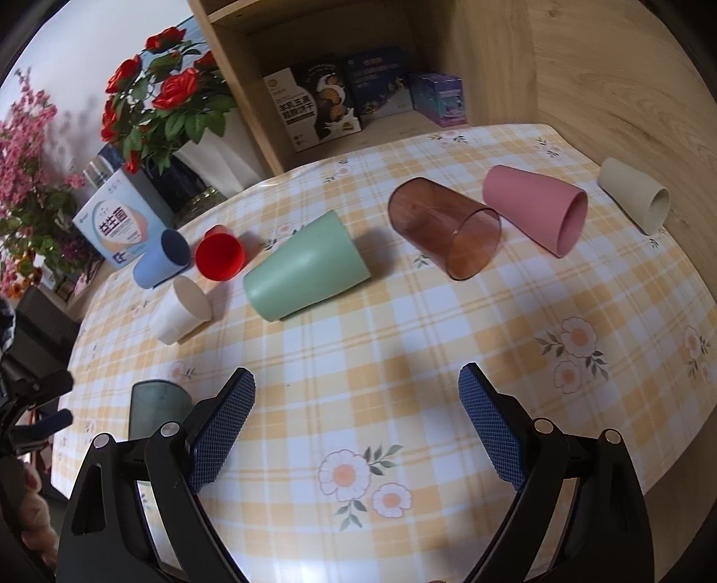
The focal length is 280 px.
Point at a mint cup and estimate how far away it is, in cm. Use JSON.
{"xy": [319, 264], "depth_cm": 22.5}
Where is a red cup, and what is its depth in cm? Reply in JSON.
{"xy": [220, 258], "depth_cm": 33.7}
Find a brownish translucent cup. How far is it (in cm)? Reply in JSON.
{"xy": [444, 223], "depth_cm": 20.3}
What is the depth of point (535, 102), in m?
0.360
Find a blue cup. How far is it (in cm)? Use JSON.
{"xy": [168, 256], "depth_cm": 35.3}
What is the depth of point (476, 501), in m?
0.132
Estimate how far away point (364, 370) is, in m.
0.215
